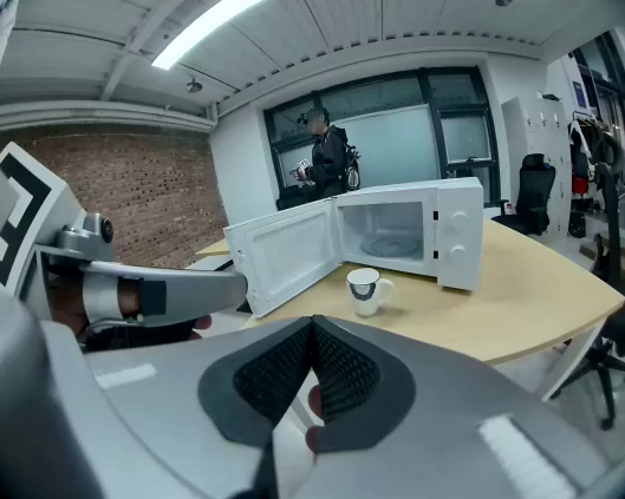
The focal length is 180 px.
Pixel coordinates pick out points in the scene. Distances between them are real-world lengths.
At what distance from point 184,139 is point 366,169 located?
3134mm

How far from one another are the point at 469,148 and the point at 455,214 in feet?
9.356

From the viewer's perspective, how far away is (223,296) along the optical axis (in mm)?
123

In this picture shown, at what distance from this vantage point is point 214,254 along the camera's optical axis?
127.2cm

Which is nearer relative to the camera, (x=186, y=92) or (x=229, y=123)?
(x=186, y=92)

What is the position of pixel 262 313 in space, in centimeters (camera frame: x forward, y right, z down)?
(45.4, -13.0, 17.0)

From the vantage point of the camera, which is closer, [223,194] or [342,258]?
[342,258]

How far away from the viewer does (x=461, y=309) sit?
0.318 metres

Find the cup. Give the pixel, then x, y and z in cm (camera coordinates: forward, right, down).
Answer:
[365, 290], at (36.5, 11.1, 8.8)

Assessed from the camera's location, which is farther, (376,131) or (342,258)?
(376,131)

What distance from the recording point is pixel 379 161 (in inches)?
95.13

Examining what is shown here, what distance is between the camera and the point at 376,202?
479 millimetres

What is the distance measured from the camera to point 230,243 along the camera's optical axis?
1.282 feet

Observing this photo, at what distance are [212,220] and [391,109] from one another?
3.583m

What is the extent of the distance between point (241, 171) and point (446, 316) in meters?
3.363

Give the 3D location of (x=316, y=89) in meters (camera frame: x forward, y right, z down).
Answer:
(2.210, 0.048, -2.561)

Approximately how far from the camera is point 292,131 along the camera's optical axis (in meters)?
2.697

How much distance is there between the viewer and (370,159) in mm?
2459
